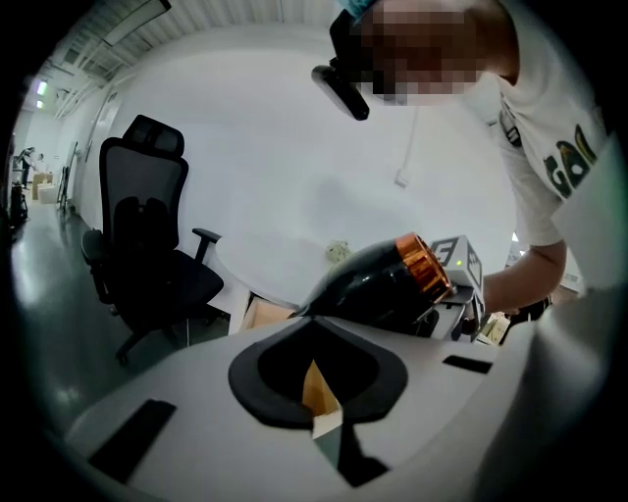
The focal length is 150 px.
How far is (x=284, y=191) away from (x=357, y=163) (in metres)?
0.433

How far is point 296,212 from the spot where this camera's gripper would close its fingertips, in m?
0.720

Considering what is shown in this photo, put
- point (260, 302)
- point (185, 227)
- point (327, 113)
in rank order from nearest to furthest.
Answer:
point (260, 302)
point (327, 113)
point (185, 227)

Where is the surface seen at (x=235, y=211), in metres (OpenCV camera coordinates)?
(-0.427, -0.215, 0.766)

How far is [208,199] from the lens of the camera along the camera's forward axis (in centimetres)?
74.2

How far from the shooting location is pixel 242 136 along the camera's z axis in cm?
67.3

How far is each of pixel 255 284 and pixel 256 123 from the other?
89.9 centimetres

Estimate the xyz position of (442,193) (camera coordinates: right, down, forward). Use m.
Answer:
(0.877, -0.378, 0.778)

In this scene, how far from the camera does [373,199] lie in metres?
0.774

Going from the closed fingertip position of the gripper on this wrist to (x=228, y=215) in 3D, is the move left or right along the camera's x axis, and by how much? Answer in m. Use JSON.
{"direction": "left", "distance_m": 0.486}

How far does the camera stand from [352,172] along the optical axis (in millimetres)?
739

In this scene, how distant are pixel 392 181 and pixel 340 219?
392mm

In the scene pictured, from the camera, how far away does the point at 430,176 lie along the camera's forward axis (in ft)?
2.470

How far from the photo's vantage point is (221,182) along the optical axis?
72.5cm

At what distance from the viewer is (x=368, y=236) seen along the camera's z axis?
2.684 feet

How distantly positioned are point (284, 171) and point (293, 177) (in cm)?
6.6

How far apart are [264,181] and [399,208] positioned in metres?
0.788

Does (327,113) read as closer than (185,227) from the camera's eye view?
Yes

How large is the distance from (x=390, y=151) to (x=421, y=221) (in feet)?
1.545

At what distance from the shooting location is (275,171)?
0.727m

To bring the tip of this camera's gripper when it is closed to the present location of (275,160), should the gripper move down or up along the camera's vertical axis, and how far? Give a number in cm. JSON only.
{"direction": "up", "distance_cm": 53.3}

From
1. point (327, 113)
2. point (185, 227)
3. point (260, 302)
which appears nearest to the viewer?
point (260, 302)

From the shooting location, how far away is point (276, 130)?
2.216 feet

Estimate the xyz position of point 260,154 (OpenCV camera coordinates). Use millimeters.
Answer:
(-281, -518, 703)

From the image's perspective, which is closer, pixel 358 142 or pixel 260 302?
pixel 260 302

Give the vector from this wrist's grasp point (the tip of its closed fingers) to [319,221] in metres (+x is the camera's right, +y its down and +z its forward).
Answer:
(0.031, -0.207, 0.680)
